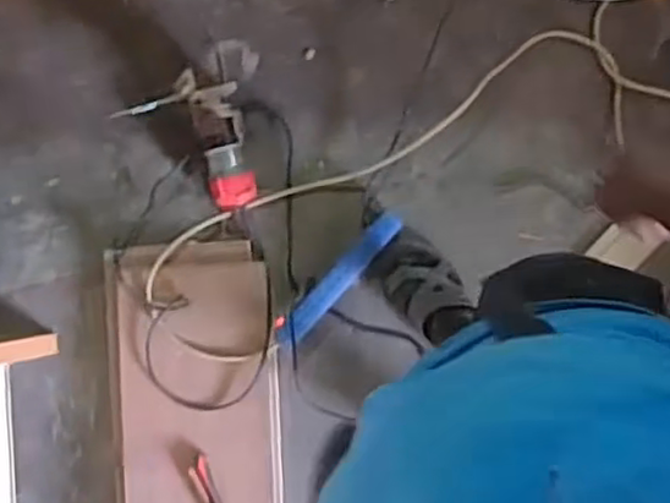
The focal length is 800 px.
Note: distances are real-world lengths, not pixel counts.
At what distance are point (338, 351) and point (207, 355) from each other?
0.770 ft

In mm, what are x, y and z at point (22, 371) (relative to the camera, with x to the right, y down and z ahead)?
(-596, 229, 1529)

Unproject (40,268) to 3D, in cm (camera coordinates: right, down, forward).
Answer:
(-56.5, 3.3, 154.6)

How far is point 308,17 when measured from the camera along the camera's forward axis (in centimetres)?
148.8

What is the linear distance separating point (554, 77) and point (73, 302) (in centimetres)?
98.0

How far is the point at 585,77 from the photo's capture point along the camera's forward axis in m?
1.389

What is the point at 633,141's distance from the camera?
4.679ft

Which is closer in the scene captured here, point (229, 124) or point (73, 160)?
point (229, 124)

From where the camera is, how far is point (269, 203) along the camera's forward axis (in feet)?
4.857

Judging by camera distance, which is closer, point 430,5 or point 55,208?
point 430,5

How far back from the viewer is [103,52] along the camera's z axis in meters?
1.531

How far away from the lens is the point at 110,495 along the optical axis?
58.72 inches

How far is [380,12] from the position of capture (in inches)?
57.04

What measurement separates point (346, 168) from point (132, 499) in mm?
725

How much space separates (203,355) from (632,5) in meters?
0.984

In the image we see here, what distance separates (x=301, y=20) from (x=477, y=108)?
0.376m

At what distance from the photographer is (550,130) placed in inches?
54.22

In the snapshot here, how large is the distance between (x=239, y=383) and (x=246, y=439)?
0.340ft

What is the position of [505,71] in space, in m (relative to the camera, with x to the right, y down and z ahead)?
(0.284, -0.299, 1.345)

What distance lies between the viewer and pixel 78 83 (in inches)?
60.33
